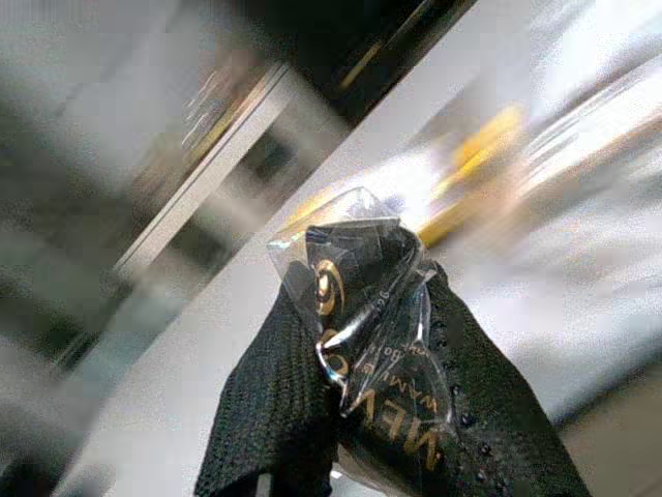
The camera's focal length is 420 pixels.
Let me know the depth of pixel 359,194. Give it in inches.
Roughly 4.1 inches from the viewpoint.
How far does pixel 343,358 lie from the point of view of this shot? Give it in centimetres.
Looks like 6.4 centimetres.
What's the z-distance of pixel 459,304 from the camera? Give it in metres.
Approximately 0.074 metres.
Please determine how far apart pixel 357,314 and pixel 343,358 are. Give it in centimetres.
About 0.8 centimetres, straight-line.
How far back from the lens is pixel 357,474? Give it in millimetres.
Maybe 72 millimetres.
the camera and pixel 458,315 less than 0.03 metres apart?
No
